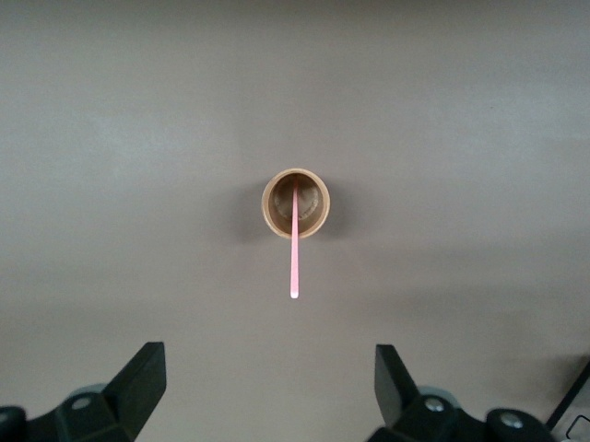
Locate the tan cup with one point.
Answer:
[311,210]

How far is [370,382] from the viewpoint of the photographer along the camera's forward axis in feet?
1.880

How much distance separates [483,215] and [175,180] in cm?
46.9

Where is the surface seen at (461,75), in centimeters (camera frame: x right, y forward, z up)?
(23.8, 51.4, 21.4)

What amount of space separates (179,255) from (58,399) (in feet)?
1.050

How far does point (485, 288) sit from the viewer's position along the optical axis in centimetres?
55.3

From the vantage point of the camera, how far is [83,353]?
22.45 inches

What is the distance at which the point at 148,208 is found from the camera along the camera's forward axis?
0.541 meters

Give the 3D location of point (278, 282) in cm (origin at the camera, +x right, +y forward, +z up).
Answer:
(-2.9, 55.3, -9.3)

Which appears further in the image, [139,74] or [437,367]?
[437,367]

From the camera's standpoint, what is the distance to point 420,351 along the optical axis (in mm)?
566

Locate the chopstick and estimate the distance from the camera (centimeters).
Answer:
[295,253], 39.8 centimeters

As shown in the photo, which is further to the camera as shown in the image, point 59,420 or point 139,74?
point 139,74

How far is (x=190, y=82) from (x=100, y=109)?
141mm

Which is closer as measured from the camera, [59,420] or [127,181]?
[59,420]

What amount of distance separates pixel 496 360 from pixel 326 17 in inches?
23.12

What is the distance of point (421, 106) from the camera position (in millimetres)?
520

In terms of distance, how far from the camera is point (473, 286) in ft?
1.812

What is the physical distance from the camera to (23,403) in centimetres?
58.1
